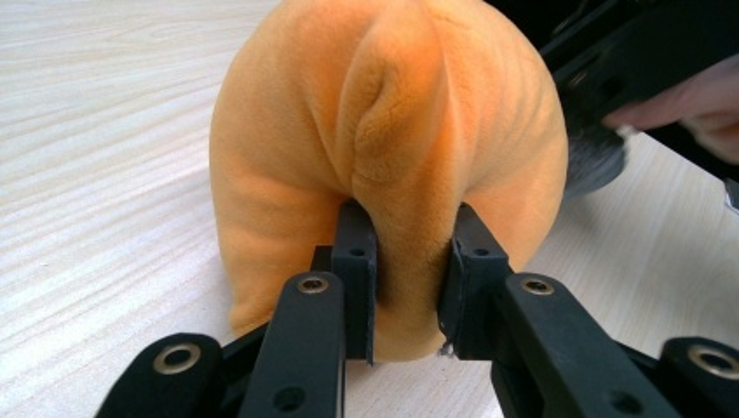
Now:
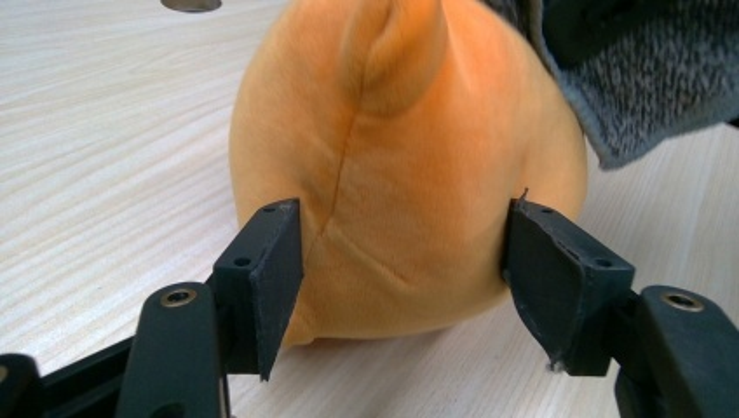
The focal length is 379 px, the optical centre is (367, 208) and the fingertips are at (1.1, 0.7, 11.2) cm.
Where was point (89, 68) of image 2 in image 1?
[62, 30]
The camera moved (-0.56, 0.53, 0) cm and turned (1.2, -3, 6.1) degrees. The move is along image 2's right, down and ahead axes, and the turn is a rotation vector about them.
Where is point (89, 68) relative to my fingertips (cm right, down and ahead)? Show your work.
Same point in image 1: (62, 30)
Lens distortion: small
Corrected for the turn = (62, 30) rotated by (-1.2, 3, -6.1) degrees = (80, 77)
Shift in x = 80 − 89 = -9 px, too small to triangulate
Estimated depth ≈ 23.8 cm
Right of the camera ≈ -17.7 cm
Down from the camera ≈ -8.9 cm
From the fingertips = (right, down, depth) − fingertips = (-17.7, -8.9, 23.8) − (1.1, 0.7, 11.2) = (-18.8, -9.6, 12.6) cm
Between the fingers? no
